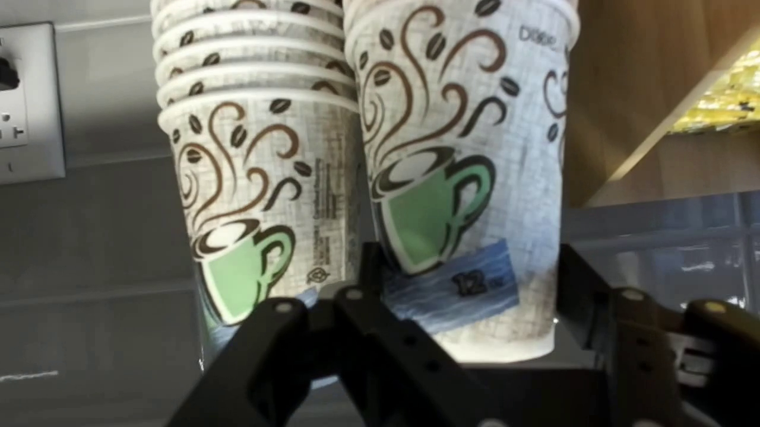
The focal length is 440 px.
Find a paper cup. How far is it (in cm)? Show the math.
Location: (233, 22)
Endpoints: (157, 39), (335, 26)
Span in the image = √((335 - 157)² + (39 - 26)²) = 178 px
Actual span ≈ 6.6 cm
Distance = focal length · actual span / span in the image = 440 · 6.6 / 178 = 16.3 cm
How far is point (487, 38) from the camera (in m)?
0.123
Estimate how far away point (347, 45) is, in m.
0.149
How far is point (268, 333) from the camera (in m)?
0.103
